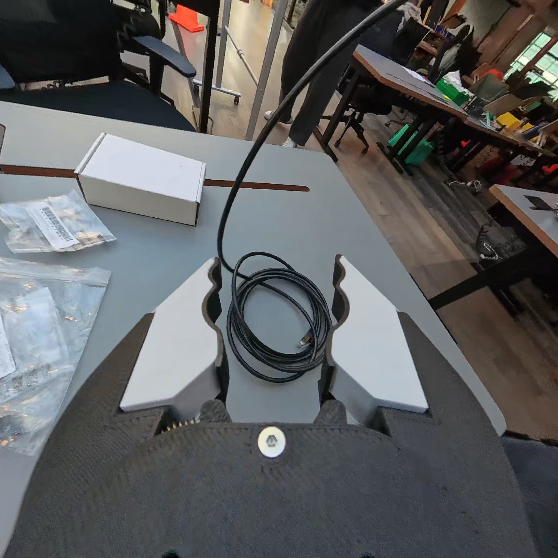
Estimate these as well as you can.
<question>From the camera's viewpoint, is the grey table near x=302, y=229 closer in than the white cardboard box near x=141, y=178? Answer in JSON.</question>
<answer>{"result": false}</answer>
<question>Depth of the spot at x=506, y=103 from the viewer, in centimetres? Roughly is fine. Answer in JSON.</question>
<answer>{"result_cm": 239}</answer>
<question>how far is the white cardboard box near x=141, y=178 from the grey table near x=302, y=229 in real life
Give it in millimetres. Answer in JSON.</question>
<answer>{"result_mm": 297}</answer>
